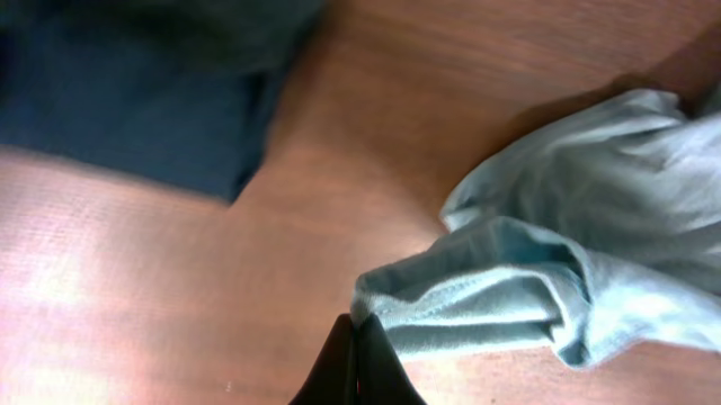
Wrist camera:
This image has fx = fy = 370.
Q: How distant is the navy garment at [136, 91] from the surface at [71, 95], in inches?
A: 0.9 inches
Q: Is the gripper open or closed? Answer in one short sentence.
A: The gripper looks closed, with its tips together.
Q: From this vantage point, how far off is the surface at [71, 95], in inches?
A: 4.9 inches
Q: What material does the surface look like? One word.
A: Wood
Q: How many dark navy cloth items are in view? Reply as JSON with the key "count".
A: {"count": 1}
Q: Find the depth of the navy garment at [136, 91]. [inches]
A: 5.0 inches
